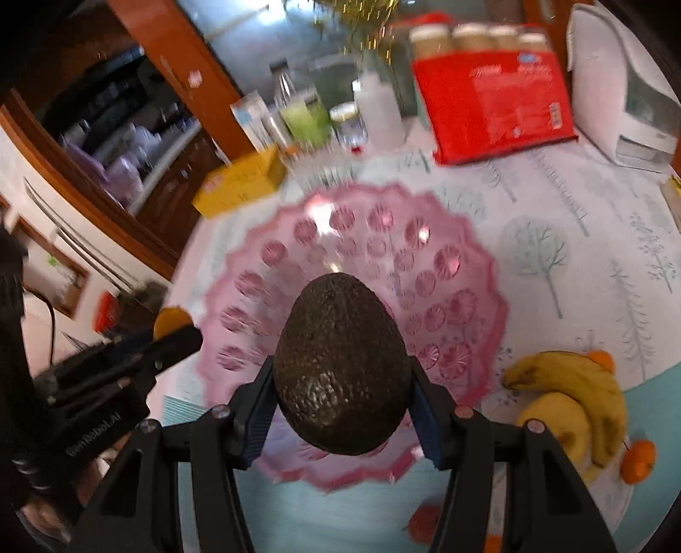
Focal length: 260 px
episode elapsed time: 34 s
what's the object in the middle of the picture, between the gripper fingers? It's a dark avocado.
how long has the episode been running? It has been running for 34 s.
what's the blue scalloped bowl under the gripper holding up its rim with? The bowl is pink, not blue.
Ignore everything else; how wide is the avocado at (342, 368), in mm? Tell me briefly. Around 60 mm, I'd say.
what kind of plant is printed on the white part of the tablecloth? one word Trees
What's the depth to the avocado at (342, 368), in mm? Tell me briefly. That's 91 mm.
